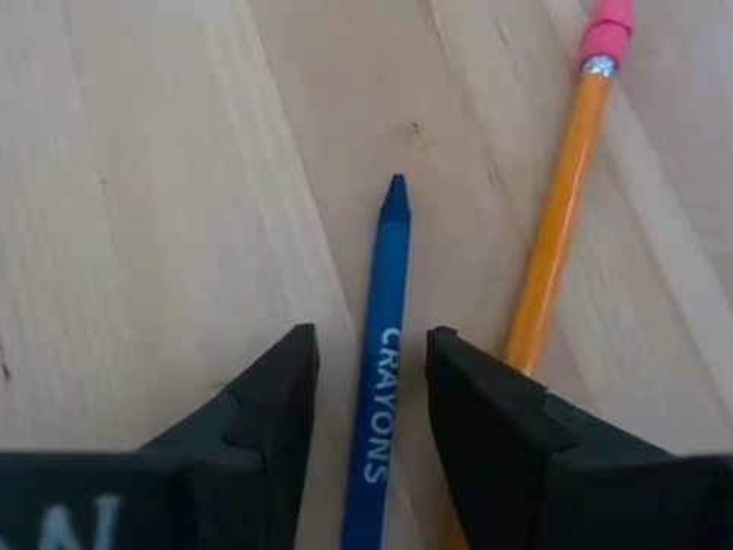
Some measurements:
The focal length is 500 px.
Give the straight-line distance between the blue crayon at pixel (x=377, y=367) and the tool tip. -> 0.3 centimeters
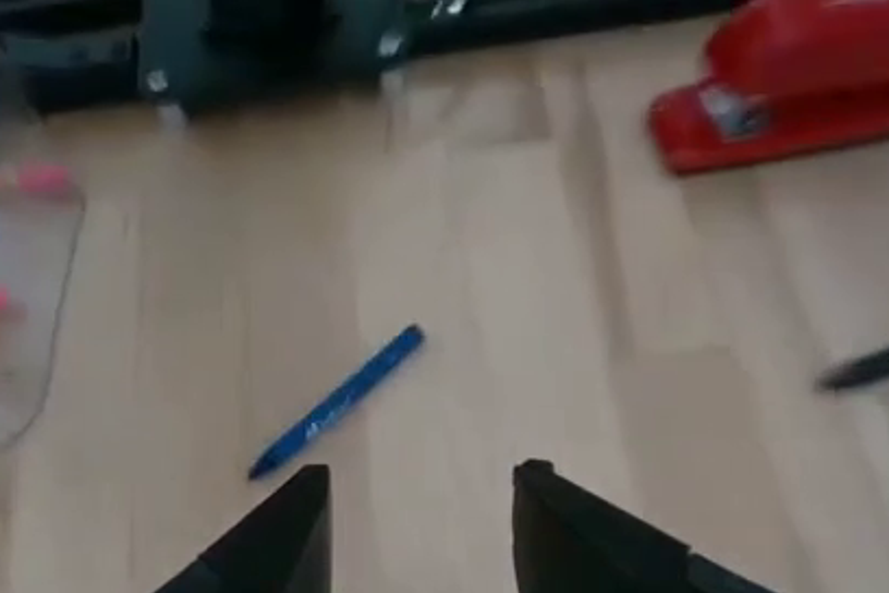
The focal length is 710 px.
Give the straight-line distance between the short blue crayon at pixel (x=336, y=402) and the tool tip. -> 17.0 centimeters
